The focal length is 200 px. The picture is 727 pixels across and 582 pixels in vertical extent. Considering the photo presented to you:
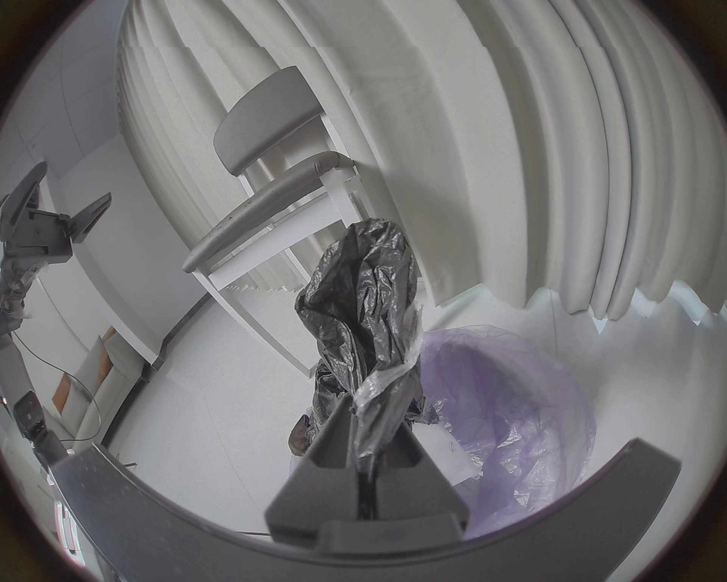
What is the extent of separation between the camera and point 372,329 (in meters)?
0.066

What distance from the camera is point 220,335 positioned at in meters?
1.142

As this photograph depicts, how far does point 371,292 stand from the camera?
70 millimetres

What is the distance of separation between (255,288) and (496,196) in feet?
5.489

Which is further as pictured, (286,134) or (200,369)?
(200,369)

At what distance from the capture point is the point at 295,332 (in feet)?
2.536

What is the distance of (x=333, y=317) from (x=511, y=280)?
0.438 m

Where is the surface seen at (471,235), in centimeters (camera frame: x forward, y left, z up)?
(41.1, -25.2, 13.0)

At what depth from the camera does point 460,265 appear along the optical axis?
45.2cm

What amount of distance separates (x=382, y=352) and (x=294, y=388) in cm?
59.8

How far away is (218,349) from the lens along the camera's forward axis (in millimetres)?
997

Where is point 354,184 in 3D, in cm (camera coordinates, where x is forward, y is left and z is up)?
(53.7, 2.4, 31.7)

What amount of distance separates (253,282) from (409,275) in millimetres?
1607

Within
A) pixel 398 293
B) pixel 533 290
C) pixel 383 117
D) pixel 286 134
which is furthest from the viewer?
pixel 286 134

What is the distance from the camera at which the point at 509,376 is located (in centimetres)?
13.3

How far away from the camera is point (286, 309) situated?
3.169 ft

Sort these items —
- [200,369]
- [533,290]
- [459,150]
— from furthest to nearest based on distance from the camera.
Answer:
[200,369] > [533,290] > [459,150]

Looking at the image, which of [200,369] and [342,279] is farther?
[200,369]

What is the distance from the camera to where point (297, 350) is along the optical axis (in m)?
0.677

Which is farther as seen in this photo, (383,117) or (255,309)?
(255,309)

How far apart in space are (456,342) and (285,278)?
0.979 meters

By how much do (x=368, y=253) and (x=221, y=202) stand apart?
1108 mm

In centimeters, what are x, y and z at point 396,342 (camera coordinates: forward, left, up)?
(6.0, -1.1, -1.6)
